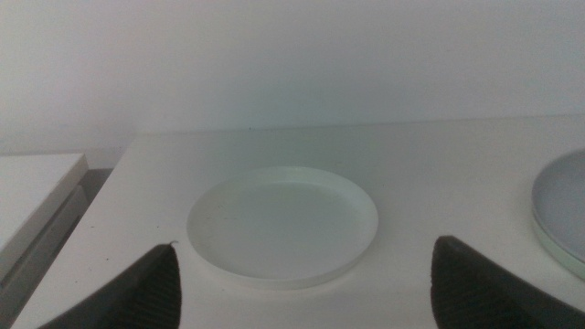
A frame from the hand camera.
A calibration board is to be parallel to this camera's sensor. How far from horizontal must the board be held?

62°

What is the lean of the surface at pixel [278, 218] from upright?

90°

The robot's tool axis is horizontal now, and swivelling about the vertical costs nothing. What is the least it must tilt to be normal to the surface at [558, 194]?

88°

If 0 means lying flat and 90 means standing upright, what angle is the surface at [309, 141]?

0°

